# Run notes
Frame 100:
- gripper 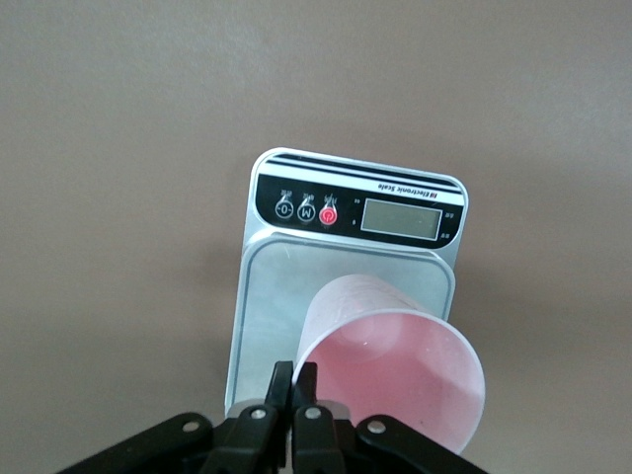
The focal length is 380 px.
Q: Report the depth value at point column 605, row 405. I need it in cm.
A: 32.9
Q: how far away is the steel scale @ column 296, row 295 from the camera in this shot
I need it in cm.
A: 25.1
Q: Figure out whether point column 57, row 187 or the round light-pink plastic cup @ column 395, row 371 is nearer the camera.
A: round light-pink plastic cup @ column 395, row 371
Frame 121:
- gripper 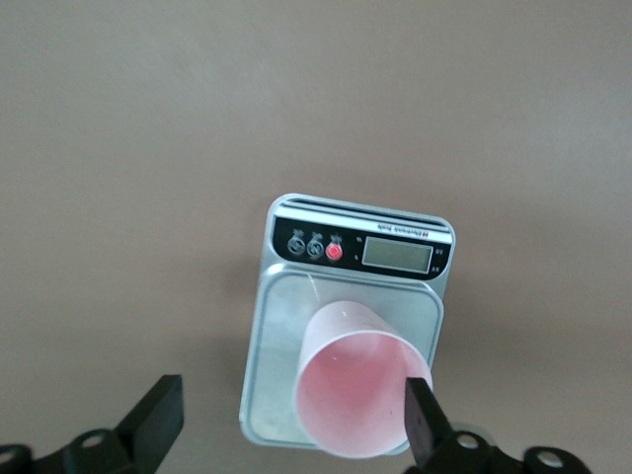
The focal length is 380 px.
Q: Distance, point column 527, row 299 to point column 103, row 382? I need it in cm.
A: 36.8
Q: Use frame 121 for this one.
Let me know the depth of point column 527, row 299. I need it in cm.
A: 33.5
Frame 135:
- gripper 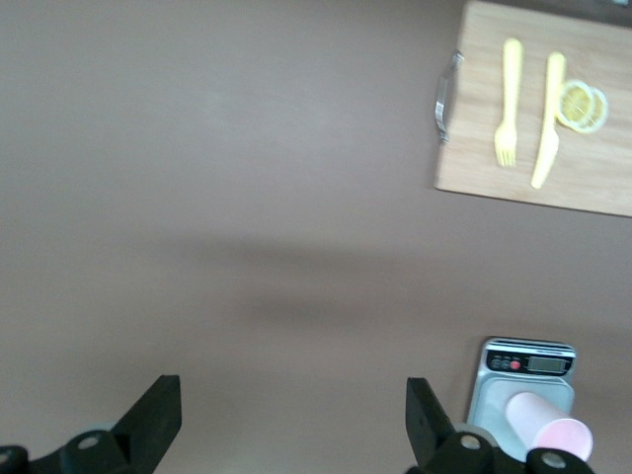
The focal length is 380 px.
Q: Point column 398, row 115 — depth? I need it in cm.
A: 50.7
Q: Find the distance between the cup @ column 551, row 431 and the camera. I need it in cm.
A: 46.8
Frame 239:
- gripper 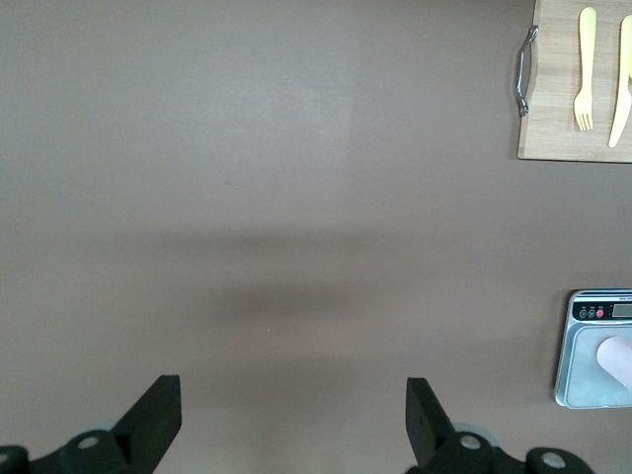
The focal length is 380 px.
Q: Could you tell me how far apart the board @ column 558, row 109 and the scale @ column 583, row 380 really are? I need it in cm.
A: 42.6
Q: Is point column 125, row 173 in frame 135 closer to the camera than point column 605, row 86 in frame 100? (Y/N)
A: N
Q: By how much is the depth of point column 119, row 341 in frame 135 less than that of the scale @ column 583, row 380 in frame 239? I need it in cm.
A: 8.4
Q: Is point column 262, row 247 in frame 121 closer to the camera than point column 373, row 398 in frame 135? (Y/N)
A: Y
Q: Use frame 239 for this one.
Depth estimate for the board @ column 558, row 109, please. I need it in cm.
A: 54.3
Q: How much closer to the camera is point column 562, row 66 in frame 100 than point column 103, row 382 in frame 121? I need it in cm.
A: 5.1
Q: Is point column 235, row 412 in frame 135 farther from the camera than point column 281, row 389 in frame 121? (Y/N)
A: Y
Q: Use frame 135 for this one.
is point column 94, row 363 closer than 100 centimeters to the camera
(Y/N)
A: Y
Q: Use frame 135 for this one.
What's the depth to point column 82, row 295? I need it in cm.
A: 51.1
